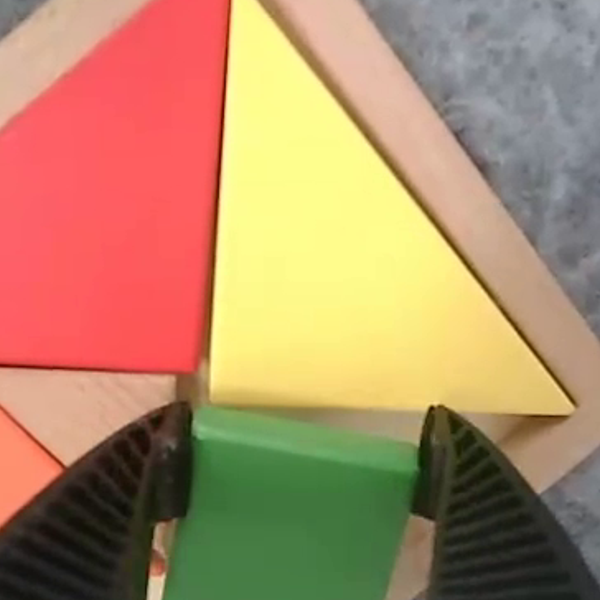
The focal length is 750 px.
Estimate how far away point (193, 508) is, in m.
0.119
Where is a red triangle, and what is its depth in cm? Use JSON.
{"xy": [68, 228], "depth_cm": 11.8}
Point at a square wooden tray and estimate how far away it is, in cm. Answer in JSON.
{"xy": [421, 160], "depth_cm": 12.6}
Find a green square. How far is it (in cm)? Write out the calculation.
Position in the image: (289, 531)
Edge pixels: (186, 507), (399, 546)
Span in pixels = √((399 - 186)² + (546 - 507)²) = 217 px
Real span ≈ 3.4 cm
Distance from the camera = focal length × real span / span in pixels = 750 × 3.4 / 217 = 11.8 cm
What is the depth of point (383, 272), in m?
0.127
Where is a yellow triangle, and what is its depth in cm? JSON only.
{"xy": [330, 277], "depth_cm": 12.6}
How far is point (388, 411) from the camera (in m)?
0.139
